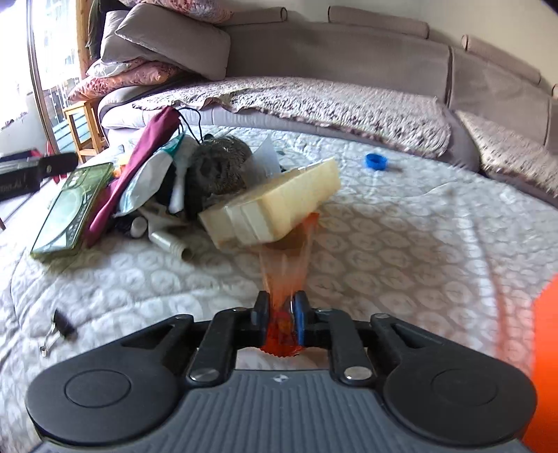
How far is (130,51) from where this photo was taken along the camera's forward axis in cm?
74.8

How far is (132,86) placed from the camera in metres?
0.86

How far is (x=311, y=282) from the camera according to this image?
166mm

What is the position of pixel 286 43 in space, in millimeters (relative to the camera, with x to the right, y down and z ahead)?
(16, -969, 1022)

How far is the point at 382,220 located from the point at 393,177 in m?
0.08

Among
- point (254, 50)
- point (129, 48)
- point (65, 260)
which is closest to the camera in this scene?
point (65, 260)

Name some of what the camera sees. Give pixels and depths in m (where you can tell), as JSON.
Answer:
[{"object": "sofa", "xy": [314, 52], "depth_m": 1.016}, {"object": "wrapper", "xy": [286, 265]}, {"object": "plastic box", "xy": [279, 206]}]

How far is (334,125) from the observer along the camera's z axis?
0.63 metres

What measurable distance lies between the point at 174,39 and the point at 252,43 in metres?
0.43

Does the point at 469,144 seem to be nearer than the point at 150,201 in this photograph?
No

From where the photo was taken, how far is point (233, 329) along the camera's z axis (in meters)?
0.08

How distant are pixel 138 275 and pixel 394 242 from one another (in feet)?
0.64

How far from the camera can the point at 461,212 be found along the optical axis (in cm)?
22.0

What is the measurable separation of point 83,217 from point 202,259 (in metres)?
0.13

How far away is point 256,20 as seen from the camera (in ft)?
3.23

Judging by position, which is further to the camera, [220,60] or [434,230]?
[220,60]

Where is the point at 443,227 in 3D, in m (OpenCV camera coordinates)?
(0.144, -0.010, 0.203)

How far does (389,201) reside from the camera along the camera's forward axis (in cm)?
23.1
